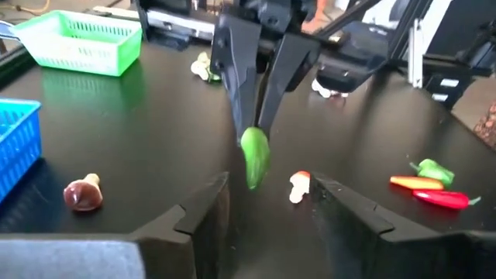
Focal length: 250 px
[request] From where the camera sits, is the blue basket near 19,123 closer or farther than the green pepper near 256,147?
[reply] farther
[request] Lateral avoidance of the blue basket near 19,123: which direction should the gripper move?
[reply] right
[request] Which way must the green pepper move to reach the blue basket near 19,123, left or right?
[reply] left
